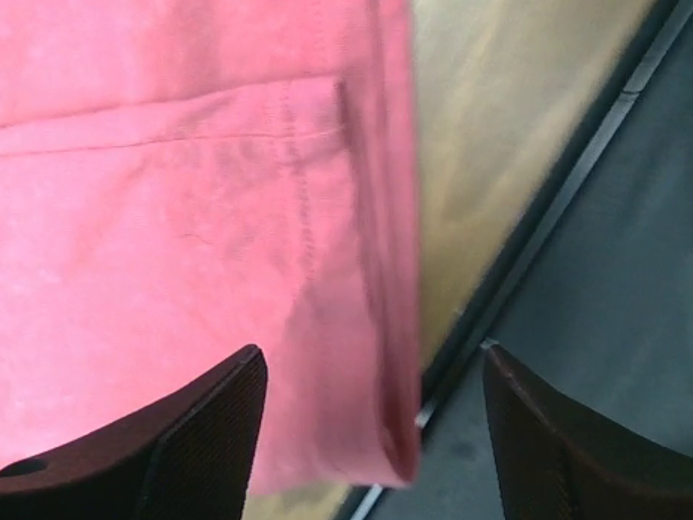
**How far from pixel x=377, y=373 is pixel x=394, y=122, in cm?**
7.1 centimeters

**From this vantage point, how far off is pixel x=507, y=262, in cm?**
16.3 centimeters

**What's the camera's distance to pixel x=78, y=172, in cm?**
17.7 centimeters

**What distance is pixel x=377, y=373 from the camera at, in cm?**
16.9 centimeters

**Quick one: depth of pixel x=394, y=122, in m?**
0.161 meters

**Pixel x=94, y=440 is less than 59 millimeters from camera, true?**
no

